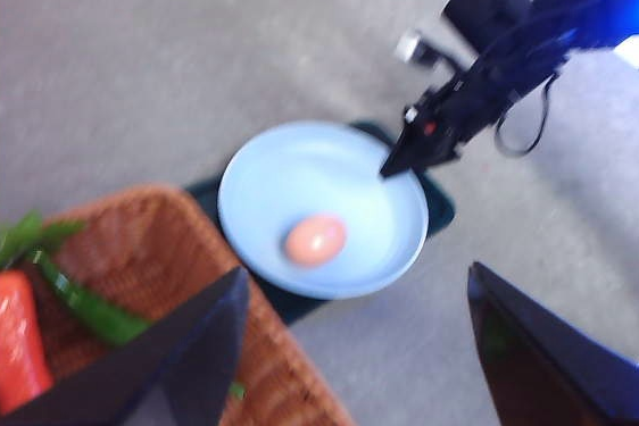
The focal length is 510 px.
Estimate the egg at x=315, y=241's real width, not how big it looks in the image. (Unit: millimeters) Tell me briefly. Somewhere near 57 millimeters.
Is the width of the plate at x=329, y=166 above 100 millimeters? Yes
Identify whichever of the basket at x=158, y=244 and the plate at x=329, y=166 lies farther from the camera. Tell me briefly. The farther one is the plate.
